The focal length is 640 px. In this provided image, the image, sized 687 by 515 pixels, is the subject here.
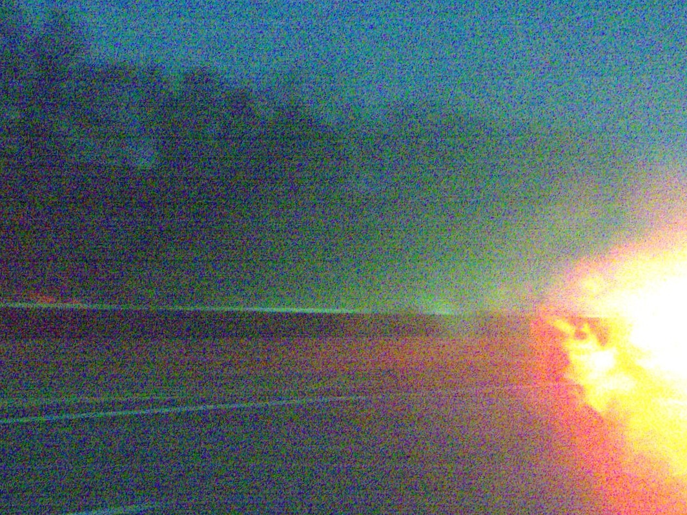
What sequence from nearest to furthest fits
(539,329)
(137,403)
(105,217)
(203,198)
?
(137,403)
(539,329)
(105,217)
(203,198)

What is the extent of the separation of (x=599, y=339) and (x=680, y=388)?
549cm

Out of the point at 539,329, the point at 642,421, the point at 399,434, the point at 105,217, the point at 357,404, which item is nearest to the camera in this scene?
the point at 642,421

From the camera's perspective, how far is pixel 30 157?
156ft

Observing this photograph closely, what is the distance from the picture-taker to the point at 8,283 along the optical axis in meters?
31.9

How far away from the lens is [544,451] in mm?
6883

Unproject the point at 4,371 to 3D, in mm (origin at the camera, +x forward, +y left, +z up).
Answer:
(8618, 4897, -1568)

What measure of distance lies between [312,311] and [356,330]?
128 centimetres

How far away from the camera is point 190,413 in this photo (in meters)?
8.09

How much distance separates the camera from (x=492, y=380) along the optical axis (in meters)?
12.8

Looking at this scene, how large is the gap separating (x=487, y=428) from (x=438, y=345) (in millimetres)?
5723

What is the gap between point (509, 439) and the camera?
7329 mm

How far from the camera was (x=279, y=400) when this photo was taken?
9.60 metres

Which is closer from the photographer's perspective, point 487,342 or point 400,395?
point 400,395

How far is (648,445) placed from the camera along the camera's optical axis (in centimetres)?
655

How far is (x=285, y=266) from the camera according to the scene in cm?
4332

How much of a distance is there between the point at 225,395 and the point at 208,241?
38963 millimetres

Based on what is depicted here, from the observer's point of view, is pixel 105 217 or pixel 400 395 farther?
pixel 105 217

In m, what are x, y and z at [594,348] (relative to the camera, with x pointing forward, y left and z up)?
(11.62, -4.32, -1.55)

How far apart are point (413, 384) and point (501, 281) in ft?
150

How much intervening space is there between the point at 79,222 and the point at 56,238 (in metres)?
2.01

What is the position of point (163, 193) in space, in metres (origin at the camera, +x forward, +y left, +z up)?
(44.81, 12.92, 4.47)
